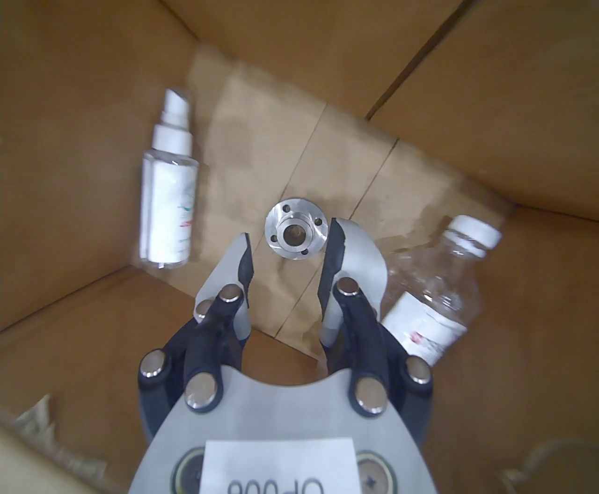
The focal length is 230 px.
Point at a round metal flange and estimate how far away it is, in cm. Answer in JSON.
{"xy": [295, 231], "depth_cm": 19.6}
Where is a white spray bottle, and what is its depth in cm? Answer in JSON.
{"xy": [170, 205], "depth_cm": 17.3}
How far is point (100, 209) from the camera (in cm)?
16.1
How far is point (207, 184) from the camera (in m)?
0.200
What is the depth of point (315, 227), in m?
0.191
